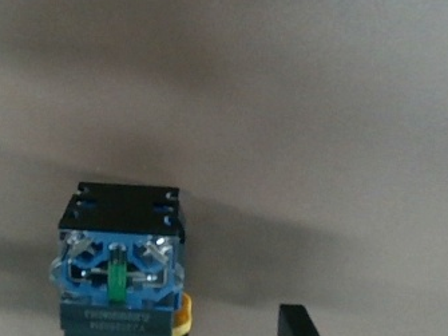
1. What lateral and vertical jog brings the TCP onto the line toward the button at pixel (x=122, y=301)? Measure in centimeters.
I'd say 0.3 centimeters left and 1.3 centimeters up.
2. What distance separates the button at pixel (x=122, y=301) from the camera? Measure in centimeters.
Roughly 14.5 centimeters from the viewpoint.
